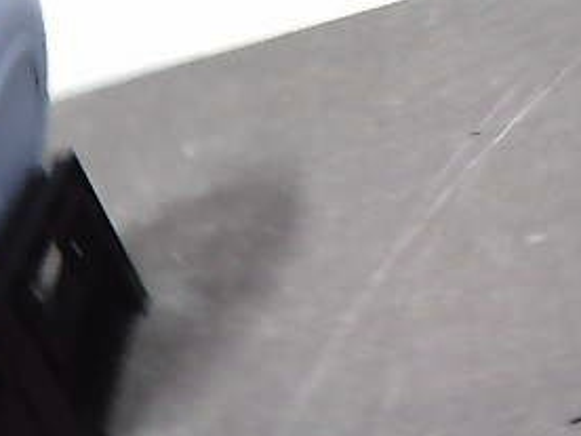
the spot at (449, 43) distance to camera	0.65 m
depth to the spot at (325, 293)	0.42 m
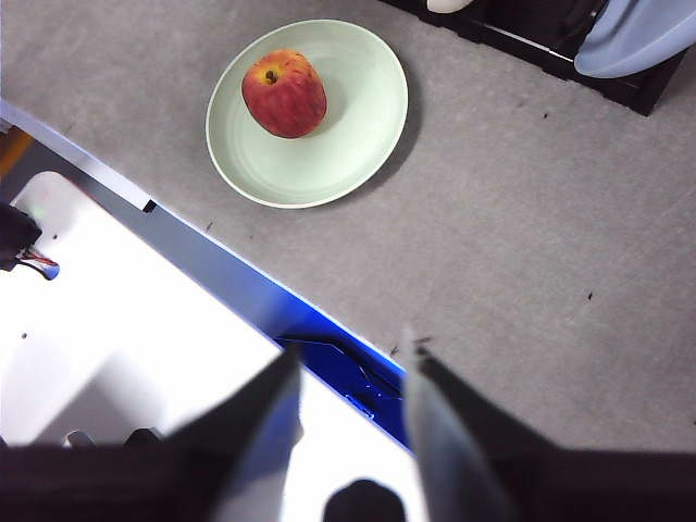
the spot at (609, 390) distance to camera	0.37 m
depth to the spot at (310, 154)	0.48 m
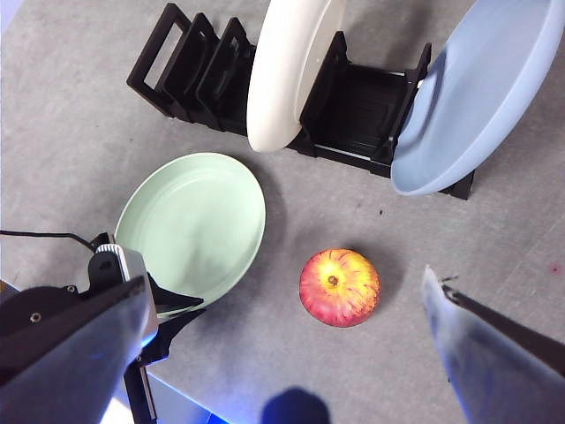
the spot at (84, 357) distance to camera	0.09 m
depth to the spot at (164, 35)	0.49 m
